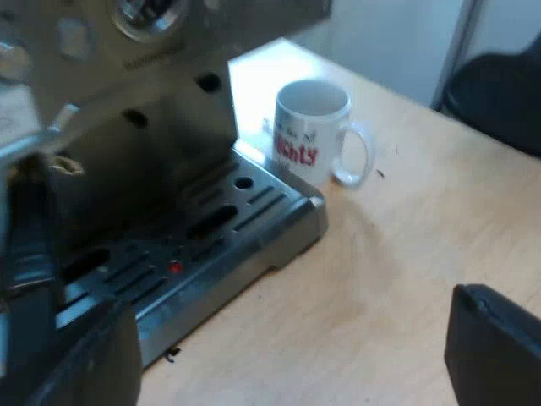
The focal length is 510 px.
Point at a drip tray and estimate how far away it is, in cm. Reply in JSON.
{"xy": [243, 223], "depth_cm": 45.3}
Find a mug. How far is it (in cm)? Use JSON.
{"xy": [313, 124], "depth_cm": 51.3}
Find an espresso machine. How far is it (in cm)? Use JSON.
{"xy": [147, 217], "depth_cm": 45.4}
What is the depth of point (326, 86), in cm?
56.6
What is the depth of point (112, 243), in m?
0.43
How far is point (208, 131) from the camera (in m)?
0.50
